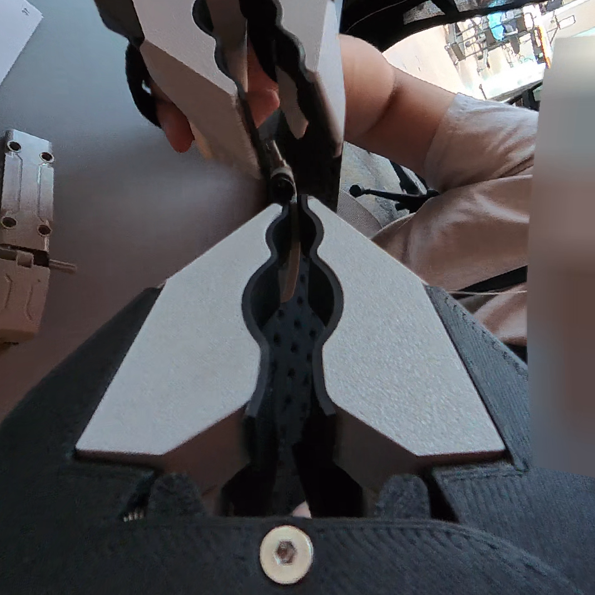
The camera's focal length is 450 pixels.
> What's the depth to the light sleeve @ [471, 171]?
0.451 m
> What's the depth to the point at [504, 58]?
4.270 m
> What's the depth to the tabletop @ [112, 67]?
0.296 m
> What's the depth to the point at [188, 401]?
0.074 m
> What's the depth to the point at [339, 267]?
0.101 m
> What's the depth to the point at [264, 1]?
0.154 m
